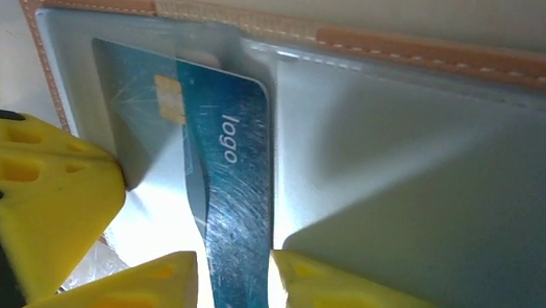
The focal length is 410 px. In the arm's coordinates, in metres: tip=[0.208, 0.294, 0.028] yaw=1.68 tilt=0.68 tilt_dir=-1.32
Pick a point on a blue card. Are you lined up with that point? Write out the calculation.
Blue card: at (157, 93)
Where the gripper would land if lowered straight down: (255, 249)
Offset right in the picture ≈ -0.030 m
Offset up in the picture ≈ 0.032 m
Picture right, in the arm's axes = (cos(yaw), sin(yaw)) = (cos(1.68), sin(1.68)) = (-0.109, 0.994)
Picture up, in the arm's axes = (-sin(yaw), cos(yaw)) = (-0.994, -0.109)
Move = offset right · picture right + offset up · picture up = -0.030 · (-0.109, 0.994) + 0.032 · (-0.994, -0.109) = (-0.029, -0.033) m
Goal = tip + move = (0.208, 0.294) + (-0.029, -0.033) = (0.179, 0.261) m
Distance to move = √((-0.029)² + (-0.033)²) = 0.044 m
Lined up (within 0.02 m)? 0.044 ≥ 0.02, so no
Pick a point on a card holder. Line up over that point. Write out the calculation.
Card holder: at (419, 149)
Where the gripper would land if lowered straight down: (255, 249)
Offset right in the picture ≈ 0.029 m
Offset up in the picture ≈ 0.041 m
Picture right, in the arm's axes = (cos(yaw), sin(yaw)) = (cos(1.68), sin(1.68)) = (-0.109, 0.994)
Picture up, in the arm's axes = (-sin(yaw), cos(yaw)) = (-0.994, -0.109)
Move = offset right · picture right + offset up · picture up = 0.029 · (-0.109, 0.994) + 0.041 · (-0.994, -0.109) = (-0.044, 0.024) m
Goal = tip + move = (0.208, 0.294) + (-0.044, 0.024) = (0.164, 0.318) m
Distance to move = √((-0.044)² + 0.024²) = 0.050 m
Lined up to begin with (within 0.02 m)? 0.050 ≥ 0.02, so no
